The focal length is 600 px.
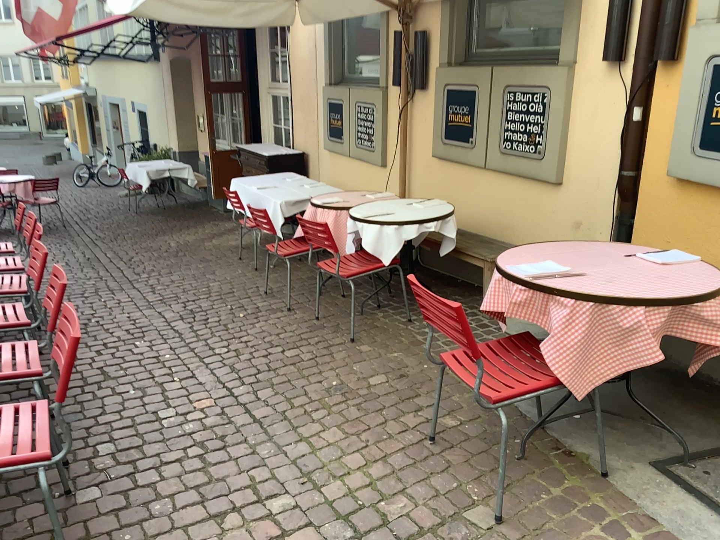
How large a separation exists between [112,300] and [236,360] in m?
1.76

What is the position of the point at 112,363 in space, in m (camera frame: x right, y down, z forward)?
(-1.43, 0.55, 3.54)

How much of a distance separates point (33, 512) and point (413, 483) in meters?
1.39

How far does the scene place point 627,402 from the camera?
271 cm

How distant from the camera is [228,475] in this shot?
2375 mm

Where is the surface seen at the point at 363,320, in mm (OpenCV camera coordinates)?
(60, 341, 4059)

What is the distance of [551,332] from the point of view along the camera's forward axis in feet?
6.67

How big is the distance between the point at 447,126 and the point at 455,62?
0.49 m

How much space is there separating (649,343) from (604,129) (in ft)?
6.08

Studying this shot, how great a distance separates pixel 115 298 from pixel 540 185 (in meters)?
3.37

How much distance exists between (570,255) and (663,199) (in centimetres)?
101

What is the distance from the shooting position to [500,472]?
2.27 m

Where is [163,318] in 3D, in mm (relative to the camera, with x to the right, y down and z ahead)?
(-1393, 347, 4371)

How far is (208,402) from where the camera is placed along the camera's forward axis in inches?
118

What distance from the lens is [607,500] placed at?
2062 millimetres

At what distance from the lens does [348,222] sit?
393cm

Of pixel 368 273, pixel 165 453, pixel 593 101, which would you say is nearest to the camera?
pixel 165 453

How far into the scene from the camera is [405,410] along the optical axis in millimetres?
2805

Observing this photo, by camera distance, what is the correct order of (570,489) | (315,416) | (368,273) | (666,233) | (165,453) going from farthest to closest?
(368,273) > (666,233) > (315,416) > (165,453) > (570,489)

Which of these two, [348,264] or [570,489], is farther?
[348,264]

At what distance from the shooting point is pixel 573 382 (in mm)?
2016

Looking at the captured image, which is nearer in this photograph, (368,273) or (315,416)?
(315,416)

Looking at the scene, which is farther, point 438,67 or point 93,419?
point 438,67
